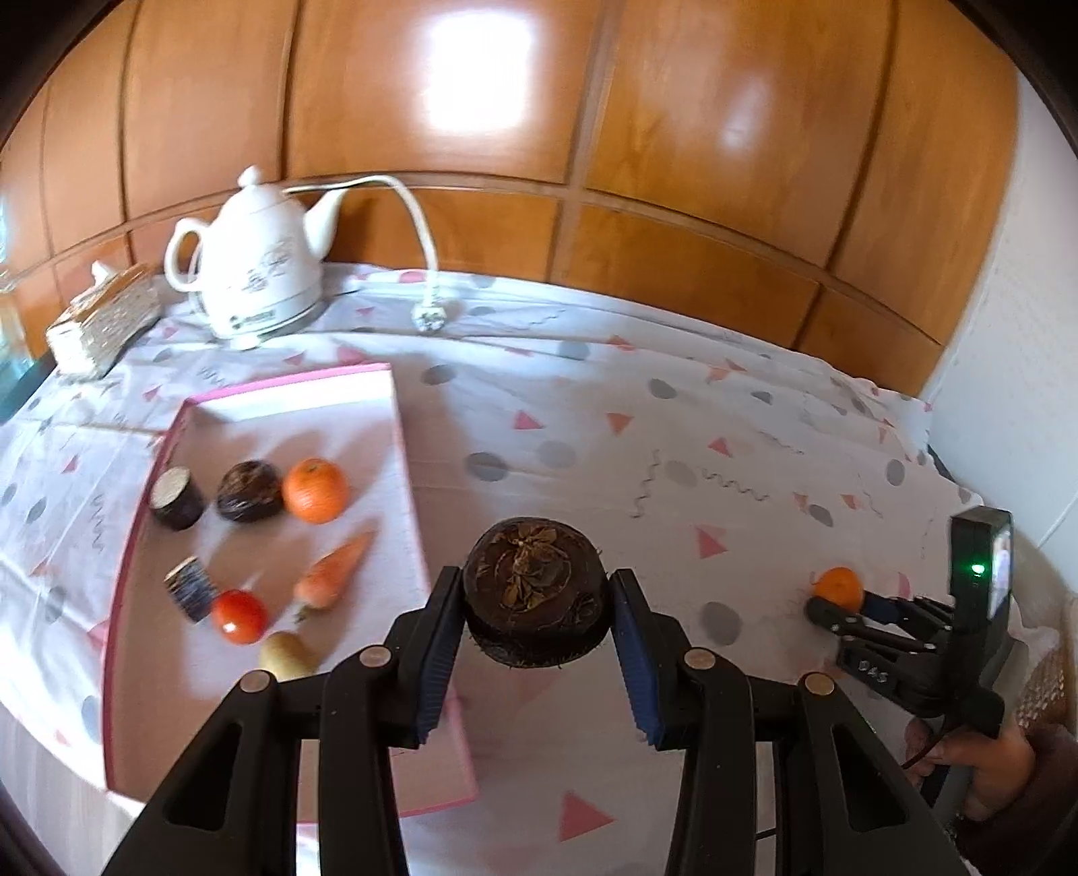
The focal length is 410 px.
Prompt: Putting the greenish-brown fruit at pixel [286, 655] into the spot the dark brown round fruit at pixel [532, 606] currently occupies means moving it which way in the image, left or right?
[A] left
[B] right
Response: B

Prompt: From the camera's spot, on which side of the dark brown round fruit at pixel [532, 606] should I tell someone to look for the tomato at pixel [239, 615], right or left?
[A] right
[B] left
Response: B

Prompt: If the hand sits mid-frame, which side of it, right or left, has more room to spare because of the white kettle?
[A] left
[B] right
Response: B

Prompt: Treating the image as a 2D array with row 0 at the bottom, is the greenish-brown fruit at pixel [286, 655] in a lower-numbered row than the white kettle?
[A] yes
[B] no
Response: A

